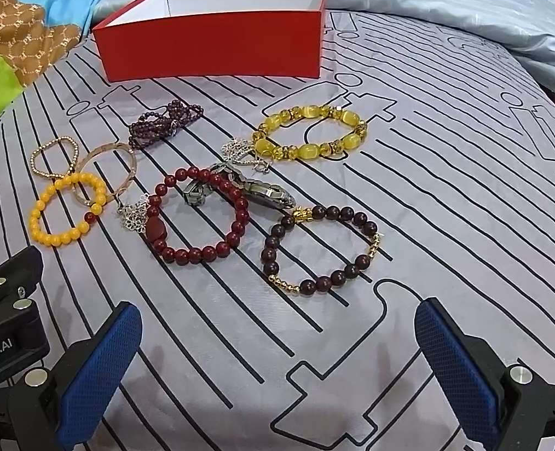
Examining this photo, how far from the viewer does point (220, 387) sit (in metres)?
0.139

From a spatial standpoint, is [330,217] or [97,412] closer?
[97,412]

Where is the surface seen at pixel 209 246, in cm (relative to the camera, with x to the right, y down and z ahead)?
(-3.7, 1.1, 18.1)

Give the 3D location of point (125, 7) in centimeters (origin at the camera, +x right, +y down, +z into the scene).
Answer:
(-17.7, -24.9, 30.4)

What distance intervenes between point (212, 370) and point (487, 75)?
38.3cm

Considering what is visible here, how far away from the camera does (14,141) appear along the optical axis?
0.262 metres

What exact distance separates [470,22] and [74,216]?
54.3cm

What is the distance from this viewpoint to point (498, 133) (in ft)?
0.772

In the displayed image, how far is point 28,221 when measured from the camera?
20.1cm

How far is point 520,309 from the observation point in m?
0.149

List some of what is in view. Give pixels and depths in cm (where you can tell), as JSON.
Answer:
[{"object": "pale yellow stone bracelet", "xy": [310, 136]}, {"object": "dark red bead bracelet", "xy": [200, 215]}, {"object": "brown-and-gold bracelet", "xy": [323, 248]}, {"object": "small metal watch", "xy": [266, 191], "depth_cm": 19.1}]

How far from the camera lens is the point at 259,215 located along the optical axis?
19.9cm

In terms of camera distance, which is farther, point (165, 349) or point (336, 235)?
point (336, 235)

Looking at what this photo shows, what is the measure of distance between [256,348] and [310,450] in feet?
0.176

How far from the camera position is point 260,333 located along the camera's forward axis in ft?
0.508

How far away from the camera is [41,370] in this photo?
0.065 metres

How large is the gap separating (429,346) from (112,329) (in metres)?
0.104

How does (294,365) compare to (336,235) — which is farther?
(336,235)
